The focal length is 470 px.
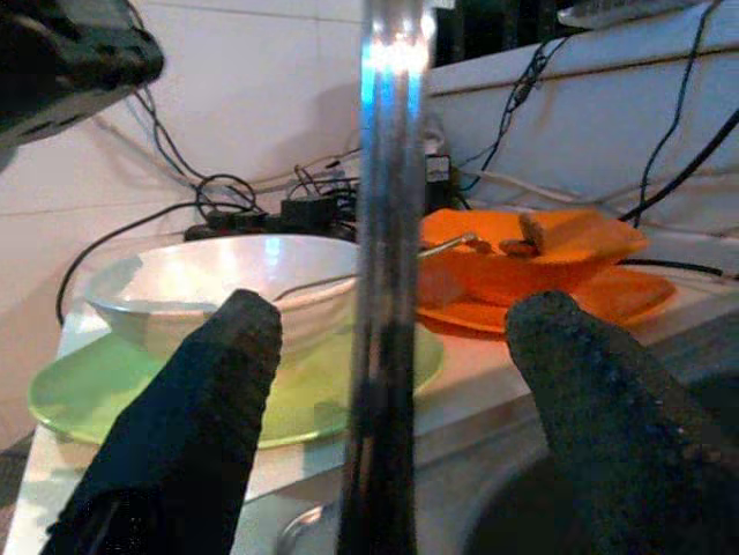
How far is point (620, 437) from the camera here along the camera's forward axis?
6.6cm

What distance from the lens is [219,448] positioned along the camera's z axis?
0.068 m

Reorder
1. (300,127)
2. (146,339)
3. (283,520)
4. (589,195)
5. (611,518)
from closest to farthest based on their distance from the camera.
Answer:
(611,518), (283,520), (146,339), (589,195), (300,127)

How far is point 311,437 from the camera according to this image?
205 mm

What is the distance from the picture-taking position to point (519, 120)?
59.6 centimetres

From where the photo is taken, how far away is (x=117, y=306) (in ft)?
0.667

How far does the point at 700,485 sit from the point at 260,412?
68mm

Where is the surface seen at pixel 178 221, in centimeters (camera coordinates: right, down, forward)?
(-30.4, -8.1, 74.0)

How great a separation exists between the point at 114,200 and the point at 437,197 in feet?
1.569

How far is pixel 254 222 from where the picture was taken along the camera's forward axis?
601mm

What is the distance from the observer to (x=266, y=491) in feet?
0.587

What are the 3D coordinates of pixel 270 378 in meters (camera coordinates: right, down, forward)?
(-0.020, 0.022, 0.096)

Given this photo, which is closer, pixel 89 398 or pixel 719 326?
pixel 89 398

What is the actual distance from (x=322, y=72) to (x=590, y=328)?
81.2 centimetres

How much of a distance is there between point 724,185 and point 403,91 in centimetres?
45.8

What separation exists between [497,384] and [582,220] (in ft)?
0.754

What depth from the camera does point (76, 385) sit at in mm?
251

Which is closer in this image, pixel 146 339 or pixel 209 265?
pixel 146 339

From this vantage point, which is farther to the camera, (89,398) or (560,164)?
(560,164)

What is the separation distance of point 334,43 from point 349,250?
631 mm

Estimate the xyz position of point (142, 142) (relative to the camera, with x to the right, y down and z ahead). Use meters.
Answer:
(-0.337, -0.193, 0.689)

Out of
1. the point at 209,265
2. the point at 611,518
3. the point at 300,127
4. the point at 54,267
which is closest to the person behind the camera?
the point at 611,518

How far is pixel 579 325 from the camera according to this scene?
0.085 m
